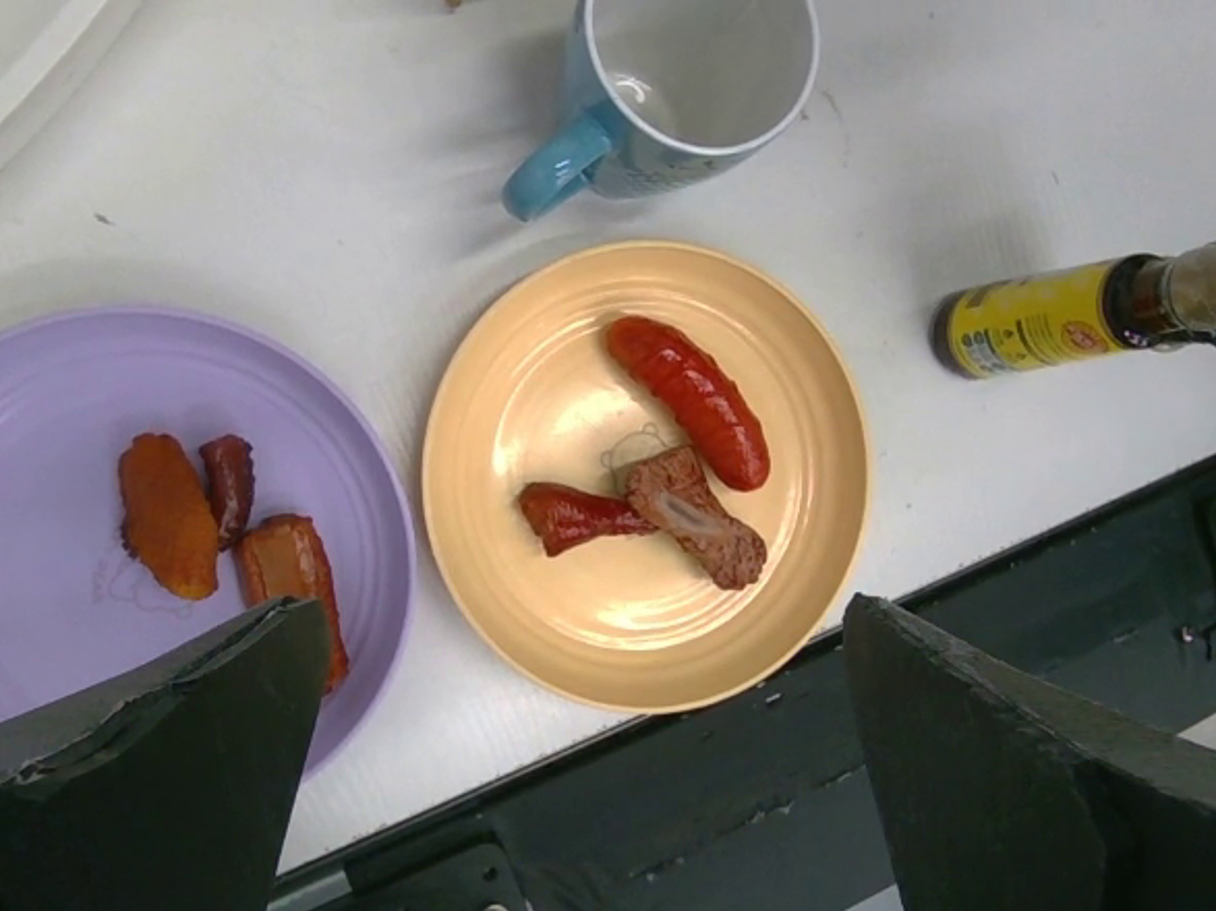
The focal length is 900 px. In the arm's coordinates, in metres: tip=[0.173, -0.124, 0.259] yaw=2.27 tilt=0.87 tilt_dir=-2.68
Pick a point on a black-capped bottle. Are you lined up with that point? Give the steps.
Black-capped bottle: at (1136, 301)
Spot straight below the gripper: (444, 533)
Offset right in the image ≈ 0.245 m
Offset up in the image ≈ 0.088 m
Image right, in the arm's axes = (cos(yaw), sin(yaw)) = (cos(2.27), sin(2.27)) = (-0.644, 0.765)
Image up, in the arm's axes = (-sin(yaw), cos(yaw)) = (-0.765, -0.644)
Move = offset right × image right + offset up × image up = 0.245 × (-0.644, 0.765) + 0.088 × (-0.765, -0.644) = (-0.225, 0.131) m
Goal = tip + move = (0.173, -0.124) + (-0.225, 0.131) = (-0.052, 0.007) m
Length of the move = √((-0.225)² + 0.131²) = 0.260 m
Lined up (within 0.02 m)? 0.260 ≥ 0.02, so no
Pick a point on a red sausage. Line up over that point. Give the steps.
Red sausage: at (684, 377)
Spot straight below the gripper: (444, 533)
Offset right in the image ≈ 0.100 m
Offset up in the image ≈ 0.065 m
Image right, in the arm's axes = (cos(yaw), sin(yaw)) = (cos(2.27), sin(2.27)) = (-0.644, 0.765)
Image up, in the arm's axes = (-sin(yaw), cos(yaw)) = (-0.765, -0.644)
Move = offset right × image right + offset up × image up = 0.100 × (-0.644, 0.765) + 0.065 × (-0.765, -0.644) = (-0.114, 0.035) m
Goal = tip + move = (0.173, -0.124) + (-0.114, 0.035) = (0.059, -0.089) m
Length of the move = √((-0.114)² + 0.035²) = 0.119 m
Lined up before the move (within 0.02 m)? 0.119 ≥ 0.02, so no
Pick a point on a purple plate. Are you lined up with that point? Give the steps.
Purple plate: at (1, 609)
Spot straight below the gripper: (444, 533)
Offset right in the image ≈ -0.164 m
Offset up in the image ≈ -0.028 m
Image right, in the arm's axes = (cos(yaw), sin(yaw)) = (cos(2.27), sin(2.27)) = (-0.644, 0.765)
Image up, in the arm's axes = (-sin(yaw), cos(yaw)) = (-0.765, -0.644)
Move = offset right × image right + offset up × image up = -0.164 × (-0.644, 0.765) + (-0.028) × (-0.765, -0.644) = (0.127, -0.107) m
Goal = tip + move = (0.173, -0.124) + (0.127, -0.107) = (0.300, -0.231) m
Length of the move = √(0.127² + (-0.107)²) = 0.166 m
Lined up (within 0.02 m)? 0.166 ≥ 0.02, so no
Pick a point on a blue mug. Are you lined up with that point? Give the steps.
Blue mug: at (690, 71)
Spot straight below the gripper: (444, 533)
Offset right in the image ≈ 0.098 m
Offset up in the image ≈ 0.187 m
Image right, in the arm's axes = (cos(yaw), sin(yaw)) = (cos(2.27), sin(2.27)) = (-0.644, 0.765)
Image up, in the arm's axes = (-sin(yaw), cos(yaw)) = (-0.765, -0.644)
Move = offset right × image right + offset up × image up = 0.098 × (-0.644, 0.765) + 0.187 × (-0.765, -0.644) = (-0.206, -0.045) m
Goal = tip + move = (0.173, -0.124) + (-0.206, -0.045) = (-0.033, -0.169) m
Length of the move = √((-0.206)² + (-0.045)²) = 0.211 m
Lined up (within 0.02 m)? 0.211 ≥ 0.02, so no
